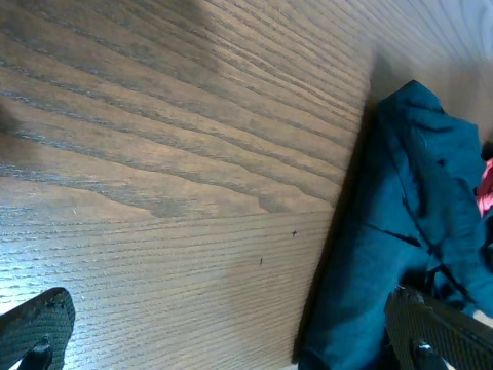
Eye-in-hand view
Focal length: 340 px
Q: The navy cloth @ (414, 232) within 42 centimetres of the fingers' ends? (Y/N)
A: Y
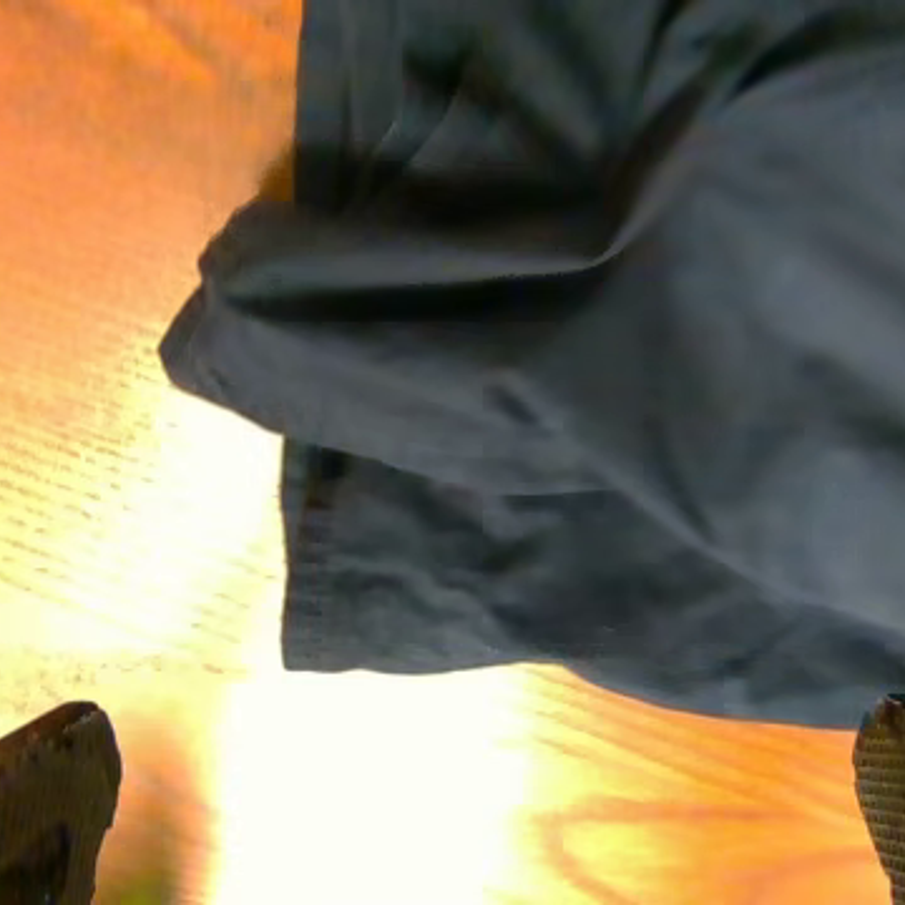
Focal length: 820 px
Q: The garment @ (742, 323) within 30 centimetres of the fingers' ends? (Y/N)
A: Y
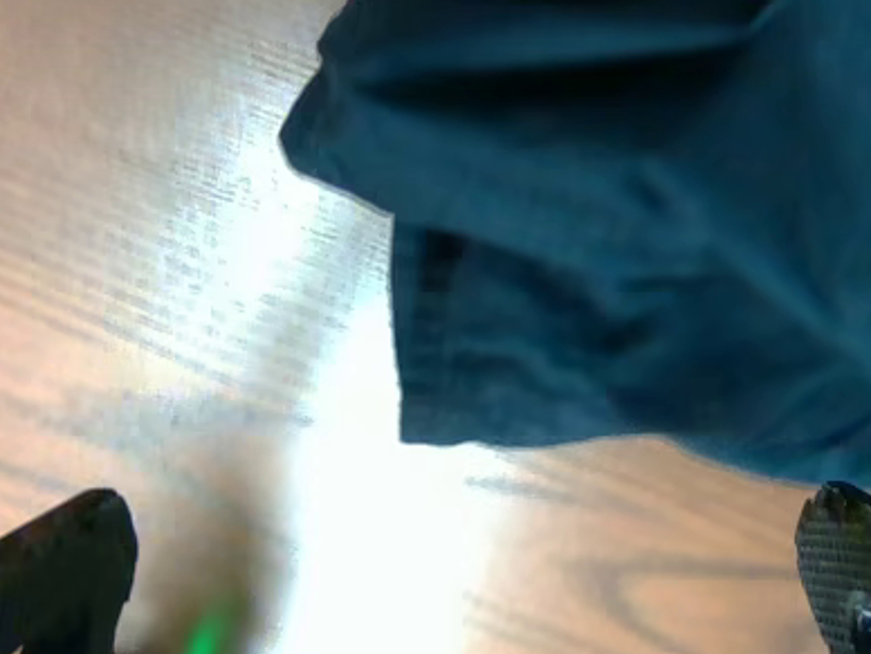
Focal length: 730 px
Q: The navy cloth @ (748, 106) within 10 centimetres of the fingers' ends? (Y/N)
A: N
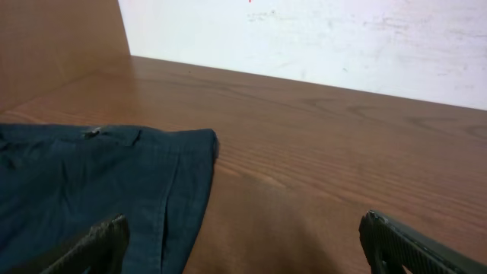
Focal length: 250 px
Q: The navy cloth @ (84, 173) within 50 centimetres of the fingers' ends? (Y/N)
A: Y
